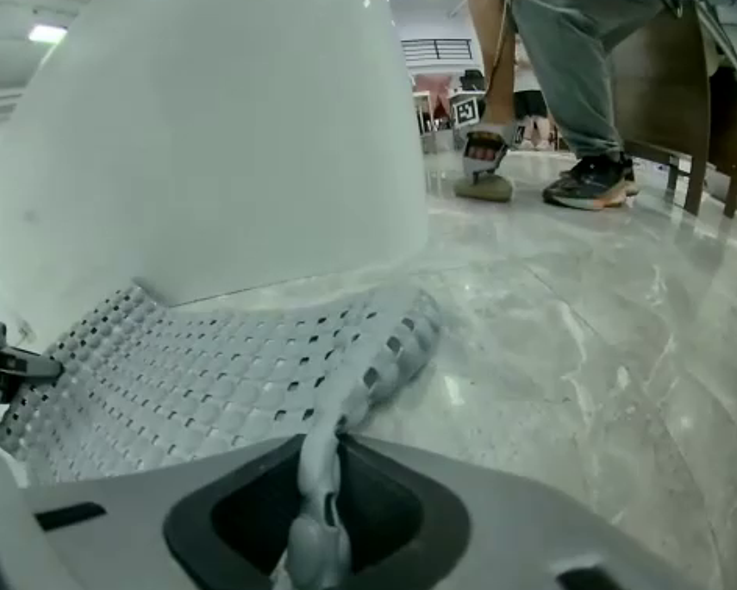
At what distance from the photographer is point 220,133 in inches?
9.16

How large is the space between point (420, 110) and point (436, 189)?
10.206 feet

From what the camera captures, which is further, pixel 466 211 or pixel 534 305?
pixel 466 211

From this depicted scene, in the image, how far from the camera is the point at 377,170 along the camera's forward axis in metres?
0.289

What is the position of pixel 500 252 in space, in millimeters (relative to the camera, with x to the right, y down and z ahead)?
(187, -62, 323)

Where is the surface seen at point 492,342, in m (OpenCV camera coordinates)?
(0.104, 0.038, 0.189)

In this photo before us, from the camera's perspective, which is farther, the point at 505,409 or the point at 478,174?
the point at 478,174

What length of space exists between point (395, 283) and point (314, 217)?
139 mm

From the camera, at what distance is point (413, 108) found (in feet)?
0.891

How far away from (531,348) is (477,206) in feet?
1.465

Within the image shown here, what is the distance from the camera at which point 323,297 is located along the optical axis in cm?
29.3

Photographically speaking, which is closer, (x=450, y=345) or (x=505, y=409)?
(x=505, y=409)

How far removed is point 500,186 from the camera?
0.530m

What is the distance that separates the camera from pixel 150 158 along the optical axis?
224 millimetres

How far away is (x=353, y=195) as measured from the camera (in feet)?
0.984

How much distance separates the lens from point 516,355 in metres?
0.173

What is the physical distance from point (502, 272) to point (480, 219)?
0.218 meters
